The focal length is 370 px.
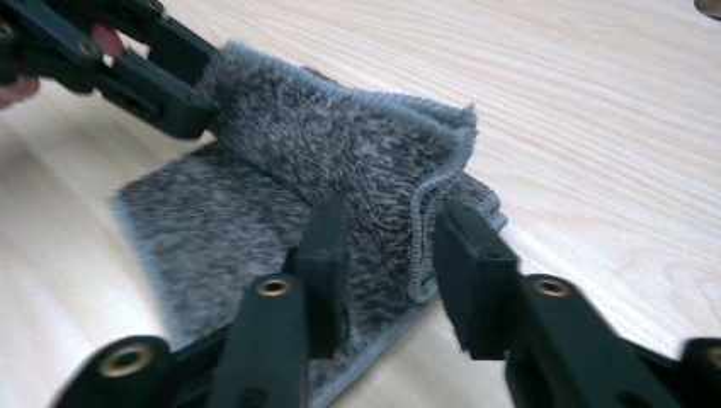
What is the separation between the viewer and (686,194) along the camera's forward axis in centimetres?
18.7

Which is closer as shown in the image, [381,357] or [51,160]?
[381,357]

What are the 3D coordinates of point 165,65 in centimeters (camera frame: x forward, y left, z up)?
(20.1, 10.6, 7.6)

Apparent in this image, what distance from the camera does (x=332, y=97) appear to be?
149 millimetres

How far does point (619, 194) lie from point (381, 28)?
204mm

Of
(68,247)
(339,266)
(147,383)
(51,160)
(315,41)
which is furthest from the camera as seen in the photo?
(315,41)

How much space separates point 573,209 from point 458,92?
0.103m

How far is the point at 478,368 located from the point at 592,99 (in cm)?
18.7

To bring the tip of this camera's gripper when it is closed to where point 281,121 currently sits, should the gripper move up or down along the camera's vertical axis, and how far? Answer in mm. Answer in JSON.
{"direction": "up", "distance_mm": 44}

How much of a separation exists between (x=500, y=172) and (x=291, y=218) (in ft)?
0.375

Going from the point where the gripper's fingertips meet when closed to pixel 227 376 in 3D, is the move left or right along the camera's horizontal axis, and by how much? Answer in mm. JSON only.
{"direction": "left", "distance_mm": 27}

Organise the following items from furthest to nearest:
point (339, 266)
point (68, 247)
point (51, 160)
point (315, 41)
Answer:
1. point (315, 41)
2. point (51, 160)
3. point (68, 247)
4. point (339, 266)

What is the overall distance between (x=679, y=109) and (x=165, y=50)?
301mm

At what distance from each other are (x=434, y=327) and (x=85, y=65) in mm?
175

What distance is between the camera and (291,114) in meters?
0.163

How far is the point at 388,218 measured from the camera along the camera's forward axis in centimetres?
14.2

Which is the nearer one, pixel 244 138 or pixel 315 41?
pixel 244 138

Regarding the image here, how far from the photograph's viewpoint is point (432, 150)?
0.357 ft

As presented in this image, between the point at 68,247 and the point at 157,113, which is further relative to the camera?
the point at 68,247

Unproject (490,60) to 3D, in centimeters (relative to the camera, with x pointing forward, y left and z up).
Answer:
(26.0, -9.2, 10.1)

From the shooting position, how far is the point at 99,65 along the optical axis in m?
0.148

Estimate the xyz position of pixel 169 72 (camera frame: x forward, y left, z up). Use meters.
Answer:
(0.202, 0.105, 0.072)

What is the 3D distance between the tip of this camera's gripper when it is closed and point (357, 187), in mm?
42

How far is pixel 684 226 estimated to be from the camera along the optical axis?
0.579 feet

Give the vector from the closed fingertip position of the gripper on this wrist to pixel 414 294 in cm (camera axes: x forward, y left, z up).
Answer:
(3.9, -1.3, -3.1)

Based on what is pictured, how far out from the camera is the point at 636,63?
251mm

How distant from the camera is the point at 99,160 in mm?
219
